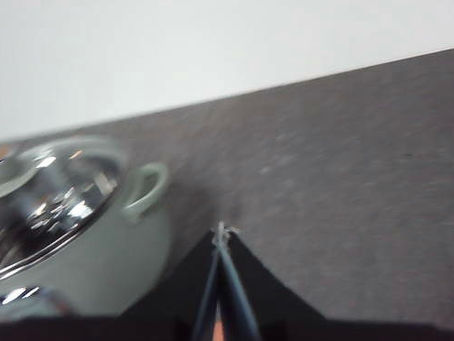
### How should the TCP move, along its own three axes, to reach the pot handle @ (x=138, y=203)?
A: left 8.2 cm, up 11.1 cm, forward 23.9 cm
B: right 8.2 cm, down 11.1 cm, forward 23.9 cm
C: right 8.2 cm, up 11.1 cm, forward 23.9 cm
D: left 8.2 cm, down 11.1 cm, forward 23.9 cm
D: left 8.2 cm, down 11.1 cm, forward 23.9 cm

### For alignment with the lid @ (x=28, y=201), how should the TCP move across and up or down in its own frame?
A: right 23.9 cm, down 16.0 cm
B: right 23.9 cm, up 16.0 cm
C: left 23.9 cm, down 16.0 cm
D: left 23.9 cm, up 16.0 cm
C: left 23.9 cm, down 16.0 cm

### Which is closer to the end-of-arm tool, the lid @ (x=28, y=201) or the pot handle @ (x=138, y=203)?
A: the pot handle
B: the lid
A: the pot handle

